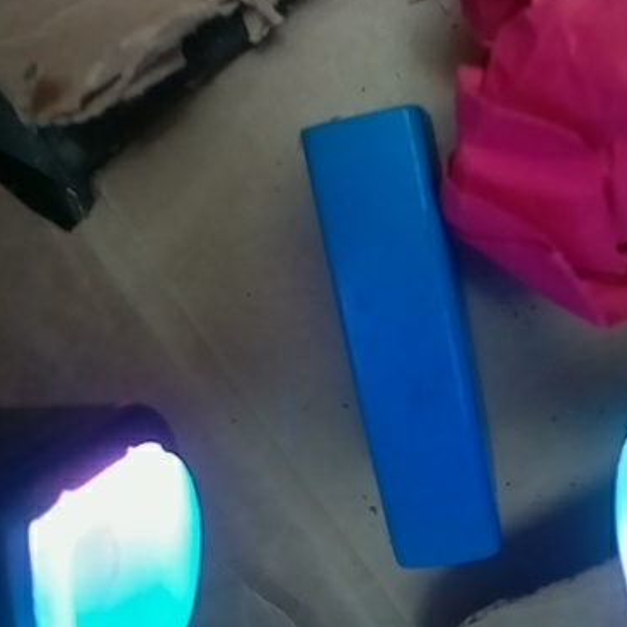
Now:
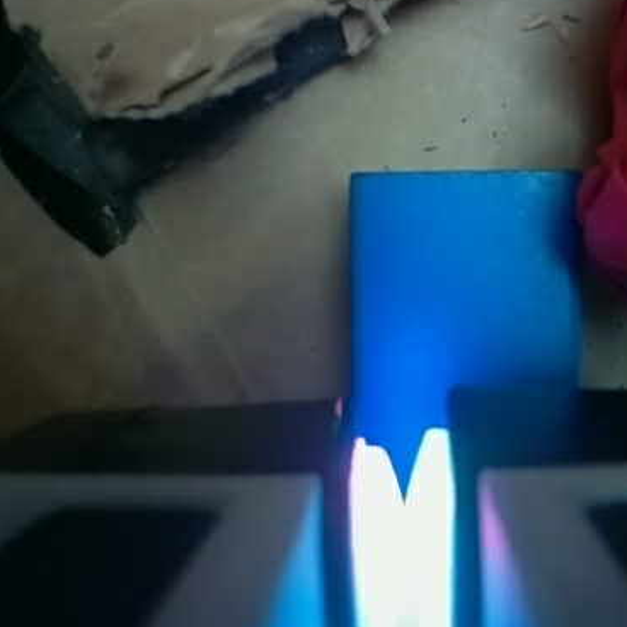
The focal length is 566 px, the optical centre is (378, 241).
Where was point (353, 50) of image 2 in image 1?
[254, 38]
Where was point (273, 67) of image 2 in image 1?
[182, 63]
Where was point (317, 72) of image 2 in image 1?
[231, 57]
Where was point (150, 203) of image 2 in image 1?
[106, 182]
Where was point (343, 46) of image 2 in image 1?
[246, 35]
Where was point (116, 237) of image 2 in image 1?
[80, 213]
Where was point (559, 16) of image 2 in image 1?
out of view
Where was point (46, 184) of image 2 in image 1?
[14, 174]
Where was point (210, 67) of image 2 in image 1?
[120, 74]
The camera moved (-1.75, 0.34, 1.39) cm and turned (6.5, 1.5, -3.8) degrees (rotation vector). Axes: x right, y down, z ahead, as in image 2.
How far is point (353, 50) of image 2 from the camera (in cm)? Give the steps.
Same point in image 1: (254, 38)
Lens distortion: small
Without the rotation = (254, 38) rotated by (-6.5, -1.5, 3.8) degrees = (254, 99)
Disparity in x = 254 - 353 = -99 px
Pixels from centre = 254 - 378 = -124 px
Depth = (focal length * move right - pixels from centre * move ahead) / disparity = (566 * (-1.75) - (-124) * 1.39) / (-99) = (-990.5 - (-172.36)) / (-99) = -818.14 / (-99) = 8.3 cm
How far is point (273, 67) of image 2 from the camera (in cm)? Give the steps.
Same point in image 1: (182, 63)
Lens distortion: small
Without the rotation = (182, 63) rotated by (-6.5, -1.5, 3.8) degrees = (181, 117)
Disparity in x = 181 - 273 = -92 px
Pixels from centre = 181 - 378 = -197 px
Depth = (focal length * move right - pixels from centre * move ahead) / disparity = (566 * (-1.75) - (-197) * 1.39) / (-92) = (-990.5 - (-273.83)) / (-92) = -716.67 / (-92) = 7.8 cm
